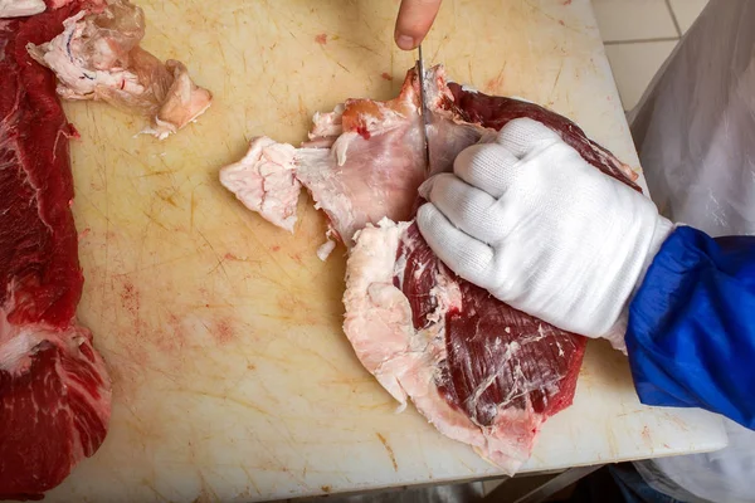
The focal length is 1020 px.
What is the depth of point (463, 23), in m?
0.741
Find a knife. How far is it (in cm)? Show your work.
Pixel: (424, 110)
Edges: (419, 44), (428, 174)
Size in the image = √((428 - 419)² + (174 - 44)²) = 130 px
Actual size ≈ 8.5 cm
Distance = focal length × actual size / size in the image = 1020 × 8.5 / 130 = 66.7 cm
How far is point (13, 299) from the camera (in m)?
0.613
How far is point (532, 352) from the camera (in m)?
0.615
